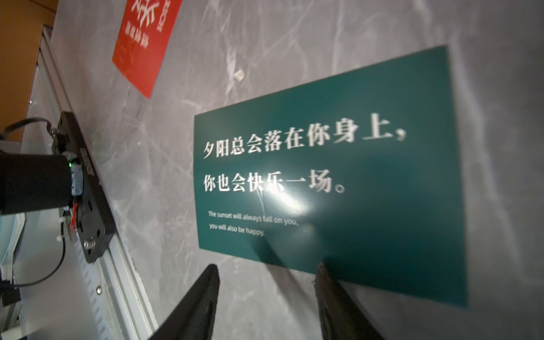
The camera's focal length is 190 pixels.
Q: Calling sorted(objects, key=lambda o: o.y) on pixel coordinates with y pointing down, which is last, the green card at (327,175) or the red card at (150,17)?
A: the green card
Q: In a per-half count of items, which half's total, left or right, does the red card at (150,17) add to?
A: left
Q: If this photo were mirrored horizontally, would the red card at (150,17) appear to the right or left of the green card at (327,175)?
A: right
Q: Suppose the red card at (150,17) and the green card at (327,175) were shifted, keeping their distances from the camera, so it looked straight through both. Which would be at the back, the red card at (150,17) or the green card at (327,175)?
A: the red card
